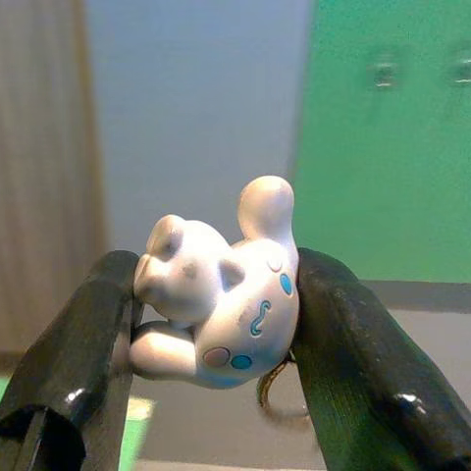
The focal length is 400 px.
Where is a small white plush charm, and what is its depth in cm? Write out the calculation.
Pixel: (227, 296)
Opposite edges: (135, 276), (294, 284)
Apparent size = sqrt((294 - 135)^2 + (284 - 276)^2) = 159 px
Real size: about 3.2 cm
Distance = focal length * real size / apparent size = 400 * 3.2 / 159 = 8.1 cm
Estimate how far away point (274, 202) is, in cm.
8.4
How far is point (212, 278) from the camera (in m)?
0.08
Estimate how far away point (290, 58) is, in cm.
49.6
